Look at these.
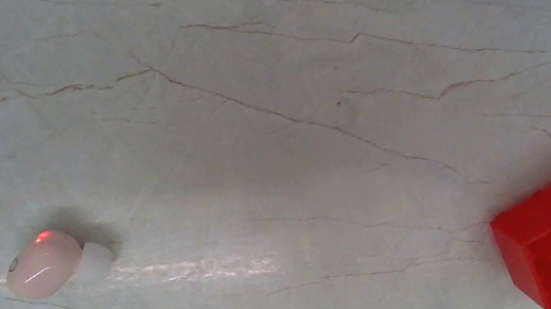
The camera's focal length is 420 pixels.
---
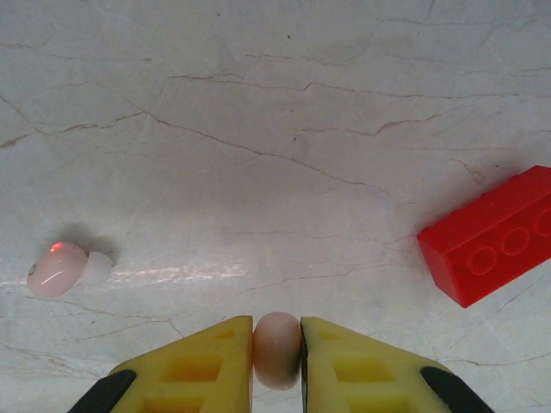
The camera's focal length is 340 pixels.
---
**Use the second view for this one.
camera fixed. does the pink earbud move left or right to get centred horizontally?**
Right.

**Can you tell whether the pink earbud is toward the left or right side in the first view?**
Left.

